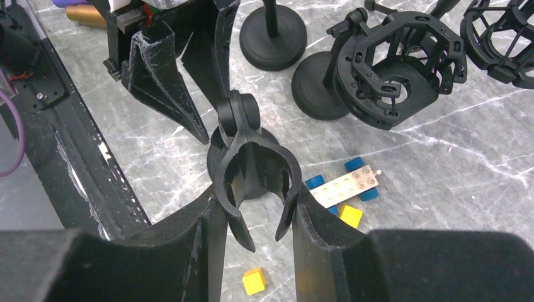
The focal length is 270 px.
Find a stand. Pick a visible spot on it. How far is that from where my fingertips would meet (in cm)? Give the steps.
Where the fingertips would meet: pixel (261, 184), depth ≈ 14.9 cm
Stand: pixel (273, 36), depth ≈ 42.8 cm
Forward = object depth − fingertip depth = 42.8 − 14.9 = 27.9 cm
Right of the fingertips ≈ 0.8 cm
Down from the fingertips ≈ -19.7 cm
Straight-line distance = √(forward² + right² + down²) = √(27.9² + 0.8² + (-19.7)²) = 34.2 cm
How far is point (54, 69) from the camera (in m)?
0.458
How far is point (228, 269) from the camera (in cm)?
40.9
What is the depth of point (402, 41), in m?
0.259
